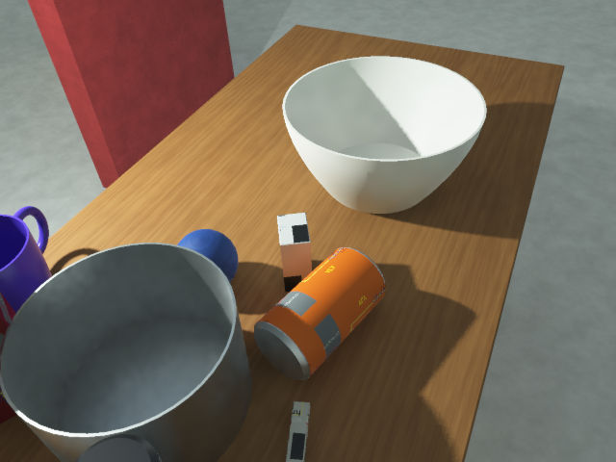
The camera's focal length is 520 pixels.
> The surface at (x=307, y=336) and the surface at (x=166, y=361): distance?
15 centimetres
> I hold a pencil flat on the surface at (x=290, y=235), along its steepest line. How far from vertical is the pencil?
90 deg
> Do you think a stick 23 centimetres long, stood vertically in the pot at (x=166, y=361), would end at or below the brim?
no
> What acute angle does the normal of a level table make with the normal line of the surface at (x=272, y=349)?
90 deg
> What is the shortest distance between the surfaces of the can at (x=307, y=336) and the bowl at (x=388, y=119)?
8 centimetres
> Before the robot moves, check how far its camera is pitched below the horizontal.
44 deg
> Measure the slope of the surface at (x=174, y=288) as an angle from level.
90 deg
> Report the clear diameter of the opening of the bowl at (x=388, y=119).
23 centimetres
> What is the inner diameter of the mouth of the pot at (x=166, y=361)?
17 centimetres
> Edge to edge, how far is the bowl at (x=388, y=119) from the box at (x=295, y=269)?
6 centimetres
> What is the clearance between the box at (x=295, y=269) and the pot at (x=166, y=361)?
7 centimetres
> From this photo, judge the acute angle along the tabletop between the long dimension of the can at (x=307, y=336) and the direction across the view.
50 deg
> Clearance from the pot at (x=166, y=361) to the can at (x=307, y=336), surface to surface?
1 centimetre
